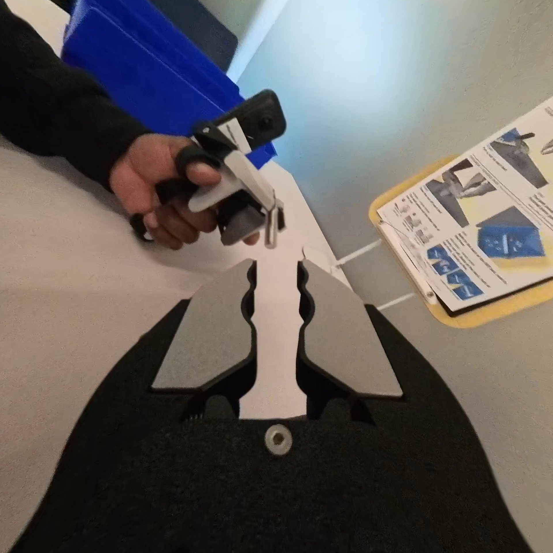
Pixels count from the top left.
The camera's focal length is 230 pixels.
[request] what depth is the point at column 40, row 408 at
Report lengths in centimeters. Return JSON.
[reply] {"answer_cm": 13.9}
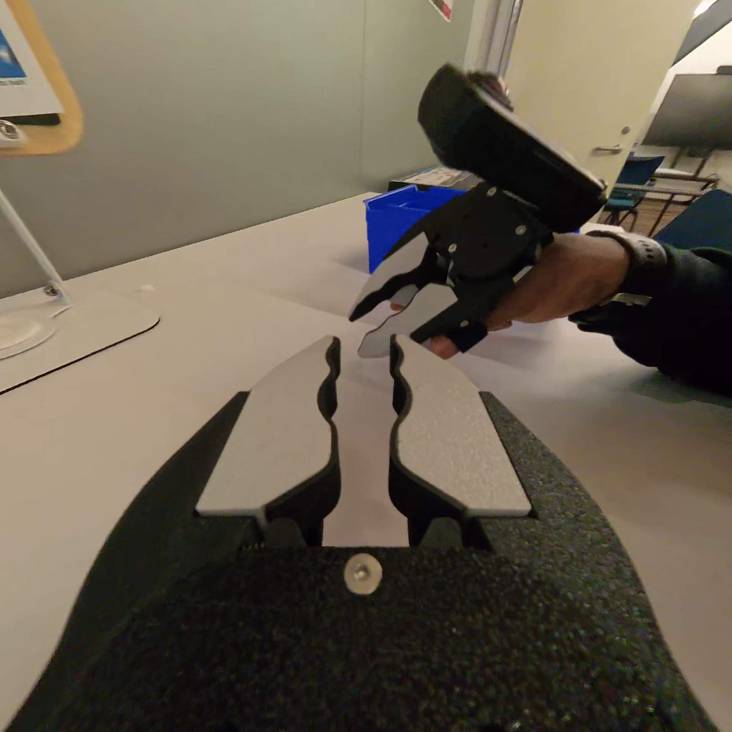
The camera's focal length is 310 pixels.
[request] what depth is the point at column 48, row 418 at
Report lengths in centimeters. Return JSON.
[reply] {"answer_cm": 22.2}
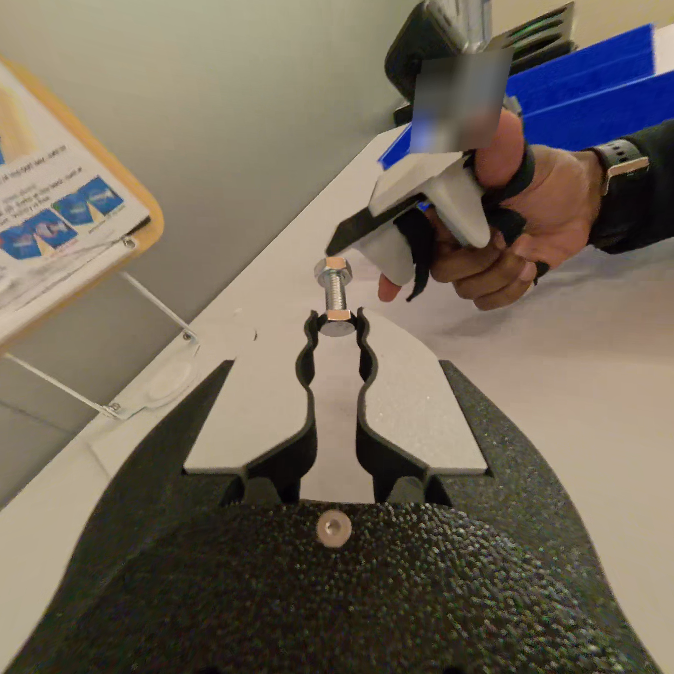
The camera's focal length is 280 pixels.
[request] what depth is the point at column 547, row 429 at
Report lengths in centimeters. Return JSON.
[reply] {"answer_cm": 18.2}
